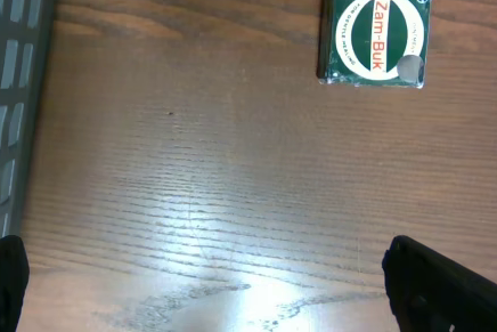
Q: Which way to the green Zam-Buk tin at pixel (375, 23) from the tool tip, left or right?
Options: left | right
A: right
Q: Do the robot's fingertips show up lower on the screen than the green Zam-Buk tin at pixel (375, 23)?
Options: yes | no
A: yes
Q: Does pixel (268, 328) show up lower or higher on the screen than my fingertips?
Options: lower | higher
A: lower
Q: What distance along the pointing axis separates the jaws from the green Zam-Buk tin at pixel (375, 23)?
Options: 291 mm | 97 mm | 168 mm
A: 168 mm
